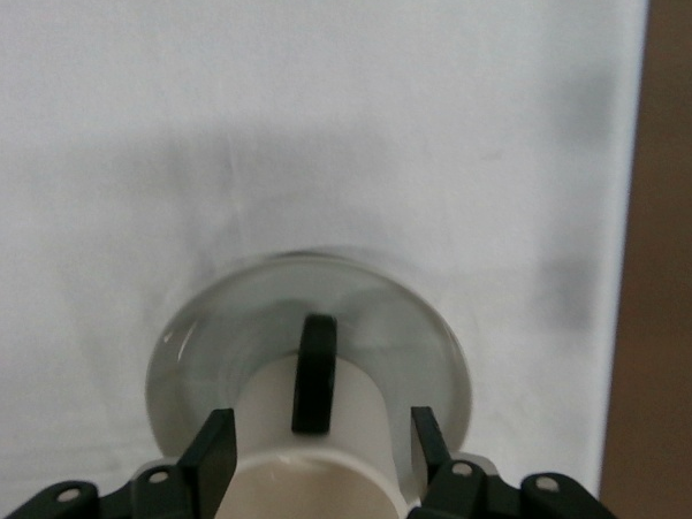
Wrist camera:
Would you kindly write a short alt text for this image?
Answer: A black robotic gripper around a white cup at a round plate on a white cloth.
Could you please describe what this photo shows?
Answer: A white cup sits on or over a round, glossy plate, with a white cloth spread beneath them. Black gripper fingers reach in from the bottom of the photo on either side of the cup, and an upright black piece overlaps the cup's side. A brown surface is visible along the right edge.
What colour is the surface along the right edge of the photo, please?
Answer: Brown
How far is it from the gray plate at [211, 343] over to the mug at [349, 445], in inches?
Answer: approx 4.0 in
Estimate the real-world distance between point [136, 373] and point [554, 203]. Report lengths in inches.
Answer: Roughly 9.9 in in a straight line.
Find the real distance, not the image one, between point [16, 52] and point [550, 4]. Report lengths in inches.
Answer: Close to 9.8 in.
